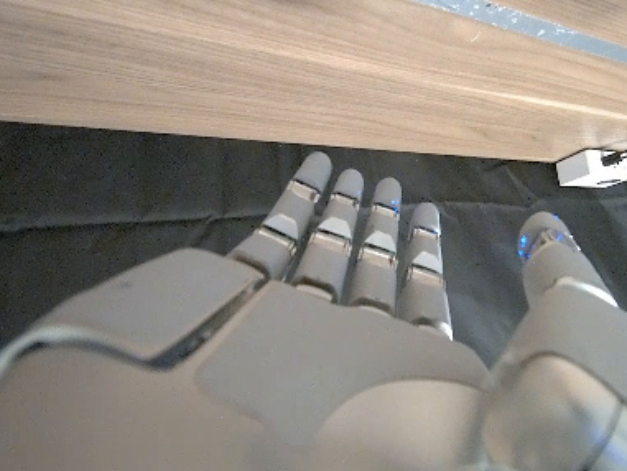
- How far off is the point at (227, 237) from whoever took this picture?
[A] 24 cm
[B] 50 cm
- B
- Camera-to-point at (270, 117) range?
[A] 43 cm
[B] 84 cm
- A
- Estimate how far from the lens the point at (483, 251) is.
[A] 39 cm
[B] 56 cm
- B
